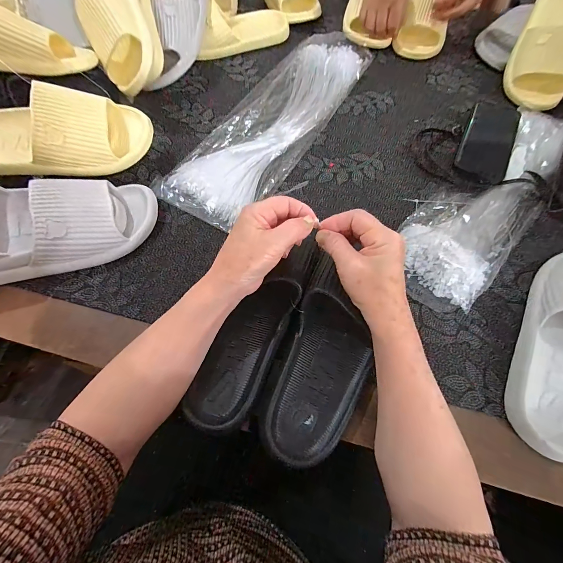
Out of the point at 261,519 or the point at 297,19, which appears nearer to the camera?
the point at 261,519

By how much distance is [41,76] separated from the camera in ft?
1.243

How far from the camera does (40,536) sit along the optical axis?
197 millimetres

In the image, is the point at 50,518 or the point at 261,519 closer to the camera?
the point at 50,518

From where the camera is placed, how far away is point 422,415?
0.257m

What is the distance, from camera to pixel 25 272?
13.75 inches

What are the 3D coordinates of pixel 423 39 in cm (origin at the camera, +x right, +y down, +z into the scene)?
(29.3, -49.9, 58.9)

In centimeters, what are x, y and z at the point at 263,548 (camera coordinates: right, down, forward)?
(-2.2, 32.1, 34.4)

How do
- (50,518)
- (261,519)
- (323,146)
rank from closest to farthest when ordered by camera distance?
(50,518) < (261,519) < (323,146)

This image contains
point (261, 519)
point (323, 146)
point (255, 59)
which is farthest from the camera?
point (255, 59)

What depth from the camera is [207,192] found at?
1.360 feet

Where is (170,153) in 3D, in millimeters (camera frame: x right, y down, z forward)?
(-177, -204, 455)

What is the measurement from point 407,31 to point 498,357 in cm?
65.2

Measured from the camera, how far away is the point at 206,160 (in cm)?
44.7

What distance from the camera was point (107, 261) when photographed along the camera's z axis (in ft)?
1.227

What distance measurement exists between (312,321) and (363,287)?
0.091m

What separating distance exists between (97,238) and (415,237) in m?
0.403

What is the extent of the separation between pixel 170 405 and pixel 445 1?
795 mm

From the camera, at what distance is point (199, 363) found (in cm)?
30.0

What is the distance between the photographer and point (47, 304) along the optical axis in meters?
0.357

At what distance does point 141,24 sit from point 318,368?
545mm

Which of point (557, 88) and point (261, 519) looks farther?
point (557, 88)

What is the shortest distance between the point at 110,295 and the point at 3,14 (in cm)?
36.8
